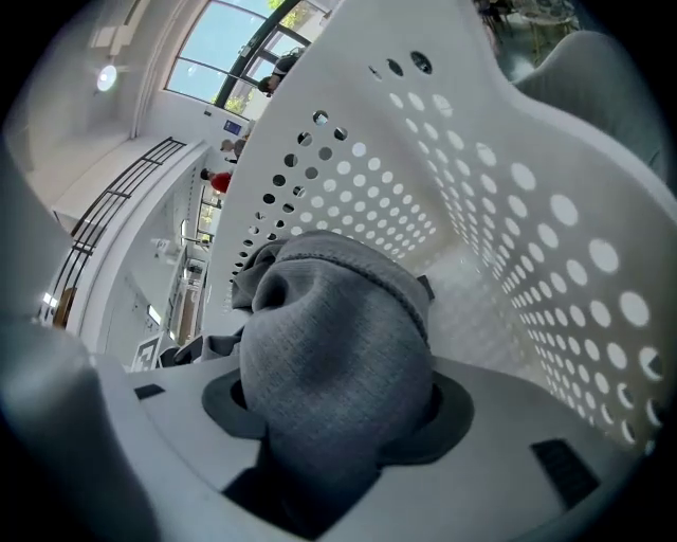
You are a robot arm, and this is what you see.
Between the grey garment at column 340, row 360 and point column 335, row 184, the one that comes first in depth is the grey garment at column 340, row 360.
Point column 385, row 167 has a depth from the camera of 12 cm.
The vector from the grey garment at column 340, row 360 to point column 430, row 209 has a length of 18 cm.
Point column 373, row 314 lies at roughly 6 cm from the camera.
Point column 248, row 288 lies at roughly 13 cm from the camera.
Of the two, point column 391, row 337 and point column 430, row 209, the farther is point column 430, row 209.
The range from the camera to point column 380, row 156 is 11 cm.
